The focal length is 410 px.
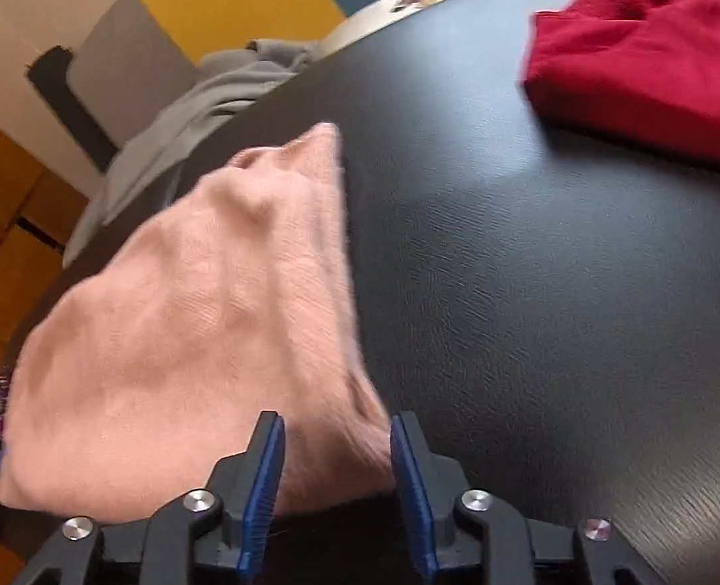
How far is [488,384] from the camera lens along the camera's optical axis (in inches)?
6.00

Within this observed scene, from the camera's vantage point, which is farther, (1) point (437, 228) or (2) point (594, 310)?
(1) point (437, 228)

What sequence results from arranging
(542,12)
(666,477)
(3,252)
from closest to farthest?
(666,477)
(542,12)
(3,252)

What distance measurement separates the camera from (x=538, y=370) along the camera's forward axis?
14.4cm

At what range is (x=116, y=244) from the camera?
521 millimetres

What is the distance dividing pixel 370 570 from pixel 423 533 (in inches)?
3.41

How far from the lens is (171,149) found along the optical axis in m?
0.781

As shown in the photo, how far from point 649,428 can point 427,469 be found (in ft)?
0.285

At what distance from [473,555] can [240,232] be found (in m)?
0.216

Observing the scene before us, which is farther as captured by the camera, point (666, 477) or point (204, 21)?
point (204, 21)

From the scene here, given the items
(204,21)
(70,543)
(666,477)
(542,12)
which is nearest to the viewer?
(70,543)

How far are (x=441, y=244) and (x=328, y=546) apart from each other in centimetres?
15.0

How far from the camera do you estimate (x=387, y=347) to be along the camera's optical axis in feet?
0.613

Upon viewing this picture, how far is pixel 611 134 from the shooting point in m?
0.177

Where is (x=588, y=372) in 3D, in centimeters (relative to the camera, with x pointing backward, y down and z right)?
(-13.3, 2.8, 8.4)

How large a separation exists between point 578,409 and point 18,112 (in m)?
1.861

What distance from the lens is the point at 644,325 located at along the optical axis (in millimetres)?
128

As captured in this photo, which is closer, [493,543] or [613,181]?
[493,543]

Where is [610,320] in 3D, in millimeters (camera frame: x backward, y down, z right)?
(-137, 10, 97)

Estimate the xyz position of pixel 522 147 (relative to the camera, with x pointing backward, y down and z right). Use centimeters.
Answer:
(-20.6, -8.1, 9.1)

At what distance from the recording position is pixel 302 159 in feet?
0.861

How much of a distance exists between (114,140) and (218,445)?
1258 mm

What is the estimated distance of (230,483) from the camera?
0.081m
